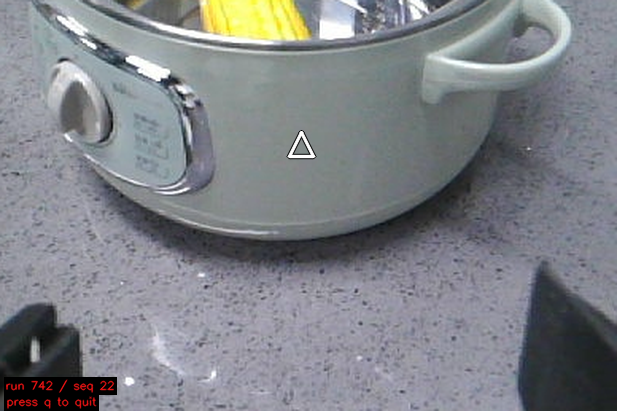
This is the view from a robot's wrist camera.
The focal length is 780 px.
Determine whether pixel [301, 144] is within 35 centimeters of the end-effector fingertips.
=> yes
